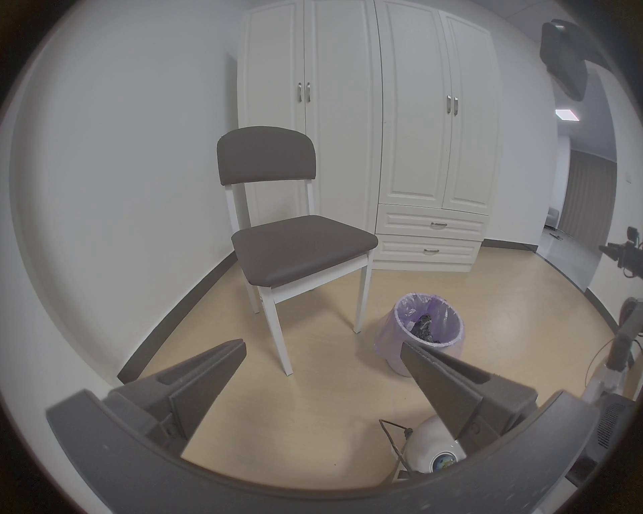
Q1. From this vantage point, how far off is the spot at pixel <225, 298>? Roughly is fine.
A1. Somewhere near 36 inches.

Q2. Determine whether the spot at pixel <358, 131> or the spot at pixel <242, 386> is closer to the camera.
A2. The spot at pixel <242, 386> is closer.

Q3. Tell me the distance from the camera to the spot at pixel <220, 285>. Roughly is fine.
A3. Around 40 inches.

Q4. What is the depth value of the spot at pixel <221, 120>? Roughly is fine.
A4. Its depth is about 35 inches.

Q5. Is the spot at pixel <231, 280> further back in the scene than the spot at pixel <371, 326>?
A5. yes

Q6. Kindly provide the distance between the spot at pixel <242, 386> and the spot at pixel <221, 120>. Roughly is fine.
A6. Roughly 59 inches.

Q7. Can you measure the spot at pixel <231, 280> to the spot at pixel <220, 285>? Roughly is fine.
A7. About 3 inches apart.

